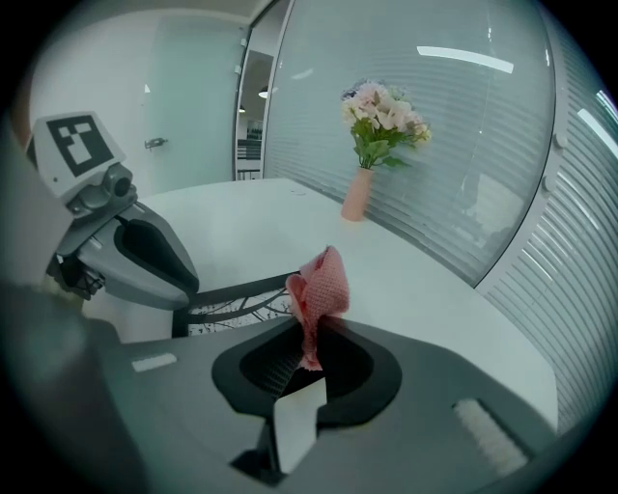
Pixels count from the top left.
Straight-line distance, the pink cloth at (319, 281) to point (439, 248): 0.35 metres.
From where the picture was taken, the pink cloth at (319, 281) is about 0.11 metres away.
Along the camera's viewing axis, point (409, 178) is 0.29 metres out.
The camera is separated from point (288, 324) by 0.09 metres.
